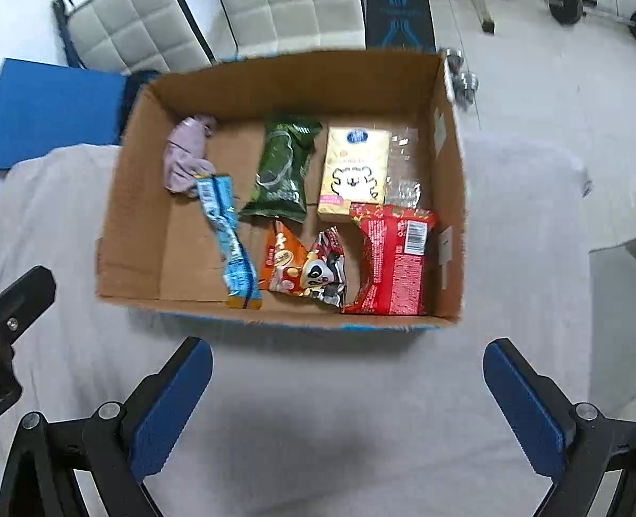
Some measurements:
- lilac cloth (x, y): (186, 154)
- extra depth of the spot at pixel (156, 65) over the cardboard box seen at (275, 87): 461 mm
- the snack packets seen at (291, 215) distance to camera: 331 mm
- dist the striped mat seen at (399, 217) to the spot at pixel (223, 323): Not in the image
